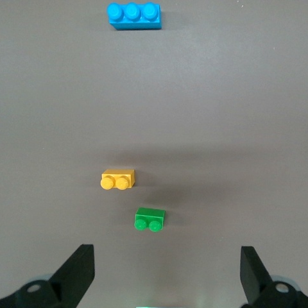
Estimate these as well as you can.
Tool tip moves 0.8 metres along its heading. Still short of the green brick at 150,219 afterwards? Nope
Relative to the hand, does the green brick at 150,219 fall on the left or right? Should be left.
